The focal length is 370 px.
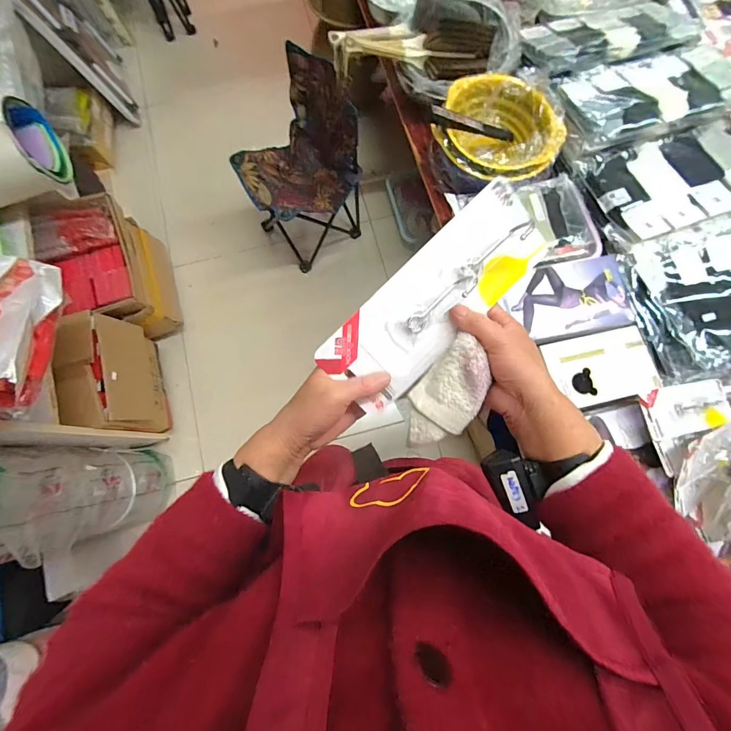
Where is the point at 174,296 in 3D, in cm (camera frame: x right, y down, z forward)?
(-72.6, -26.3, 139.9)

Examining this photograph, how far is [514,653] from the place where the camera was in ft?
0.563

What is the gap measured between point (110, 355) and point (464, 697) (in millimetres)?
1129

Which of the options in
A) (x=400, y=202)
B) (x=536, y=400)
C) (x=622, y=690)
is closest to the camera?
(x=622, y=690)

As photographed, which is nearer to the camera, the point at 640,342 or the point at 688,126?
the point at 640,342

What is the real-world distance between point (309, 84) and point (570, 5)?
0.827 m

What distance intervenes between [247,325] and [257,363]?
0.496ft

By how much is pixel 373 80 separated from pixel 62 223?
1.168 m

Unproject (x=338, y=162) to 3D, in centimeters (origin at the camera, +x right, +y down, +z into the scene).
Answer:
(-8.2, -62.3, 112.8)

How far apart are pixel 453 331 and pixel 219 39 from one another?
7.533 ft

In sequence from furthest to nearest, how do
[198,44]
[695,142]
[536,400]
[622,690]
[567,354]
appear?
[198,44] > [695,142] > [567,354] > [536,400] > [622,690]

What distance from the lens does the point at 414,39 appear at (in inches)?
37.63

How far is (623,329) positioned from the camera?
77.5cm

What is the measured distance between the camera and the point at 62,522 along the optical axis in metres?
0.824

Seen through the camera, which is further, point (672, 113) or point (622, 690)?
point (672, 113)

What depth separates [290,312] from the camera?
147.1 centimetres

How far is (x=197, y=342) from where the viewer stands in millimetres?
1361

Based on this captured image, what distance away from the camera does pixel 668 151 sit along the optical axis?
2.888 ft

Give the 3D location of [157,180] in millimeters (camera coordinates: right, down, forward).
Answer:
(-870, -775, 1540)

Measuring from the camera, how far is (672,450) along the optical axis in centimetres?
66.5

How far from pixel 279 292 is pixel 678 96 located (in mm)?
1264

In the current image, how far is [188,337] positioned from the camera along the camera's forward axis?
136.6cm

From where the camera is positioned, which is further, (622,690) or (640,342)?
(640,342)
